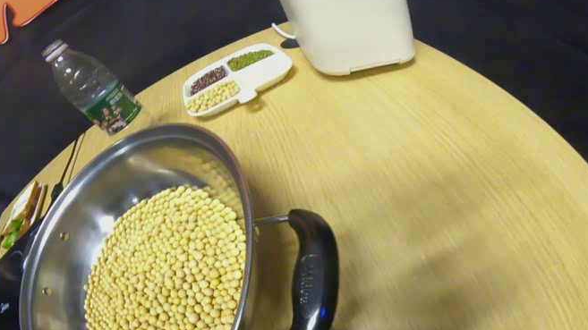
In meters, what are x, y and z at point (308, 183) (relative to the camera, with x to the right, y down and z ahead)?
(0.011, 0.016, 0.219)

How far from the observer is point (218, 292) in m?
0.17

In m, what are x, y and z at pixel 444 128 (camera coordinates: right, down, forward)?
(0.125, -0.040, 0.217)

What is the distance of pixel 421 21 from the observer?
1.803 ft

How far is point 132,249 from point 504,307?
0.29 m

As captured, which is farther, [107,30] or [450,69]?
[107,30]

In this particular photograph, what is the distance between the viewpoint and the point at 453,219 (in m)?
0.16

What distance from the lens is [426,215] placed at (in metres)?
0.17

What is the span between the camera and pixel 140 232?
0.745ft

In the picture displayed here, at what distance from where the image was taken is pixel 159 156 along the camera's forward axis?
9.65 inches

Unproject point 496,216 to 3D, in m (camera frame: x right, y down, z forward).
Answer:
(0.134, 0.031, 0.152)

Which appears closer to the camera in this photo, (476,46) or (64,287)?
(64,287)

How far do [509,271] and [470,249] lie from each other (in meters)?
0.03

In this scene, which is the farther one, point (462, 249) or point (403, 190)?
point (403, 190)

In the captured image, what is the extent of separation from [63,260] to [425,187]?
1.128ft

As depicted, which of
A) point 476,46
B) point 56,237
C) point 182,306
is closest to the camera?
point 182,306

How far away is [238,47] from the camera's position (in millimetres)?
501

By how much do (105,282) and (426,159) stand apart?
30.3 cm

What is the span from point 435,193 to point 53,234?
354 millimetres

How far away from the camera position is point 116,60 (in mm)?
512

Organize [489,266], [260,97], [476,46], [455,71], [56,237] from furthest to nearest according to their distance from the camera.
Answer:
1. [476,46]
2. [260,97]
3. [455,71]
4. [56,237]
5. [489,266]

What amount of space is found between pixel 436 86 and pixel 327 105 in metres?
0.12

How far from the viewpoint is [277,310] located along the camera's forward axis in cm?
15.4
